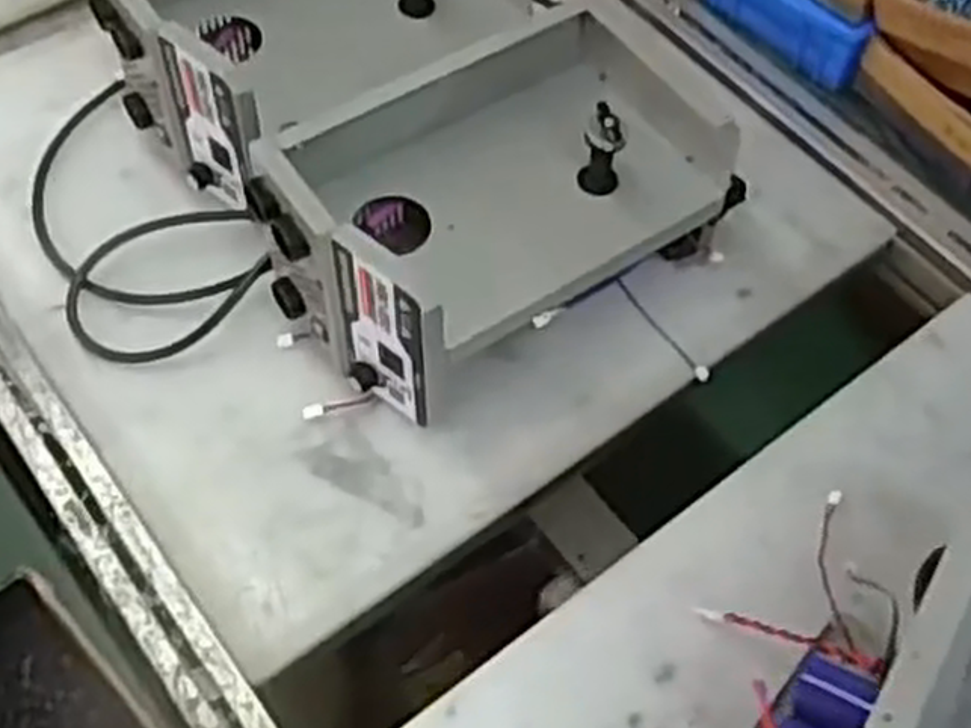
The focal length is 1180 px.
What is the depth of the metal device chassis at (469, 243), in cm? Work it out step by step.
Edges: (335, 367), (715, 120)
Real size ≈ 31.9 cm
Apparent size = √((715 - 335)² + (367 - 120)²) = 453 px
Distance = focal length · real size / apparent size = 1180 · 31.9 / 453 = 83.1 cm
